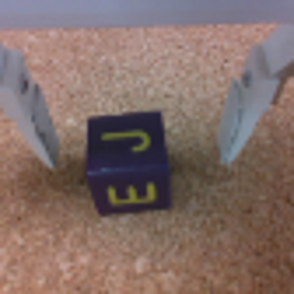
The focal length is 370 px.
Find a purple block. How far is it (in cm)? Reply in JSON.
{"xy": [127, 166], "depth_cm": 15.2}
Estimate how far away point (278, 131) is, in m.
0.201
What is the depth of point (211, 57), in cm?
24.5
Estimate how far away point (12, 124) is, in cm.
21.9
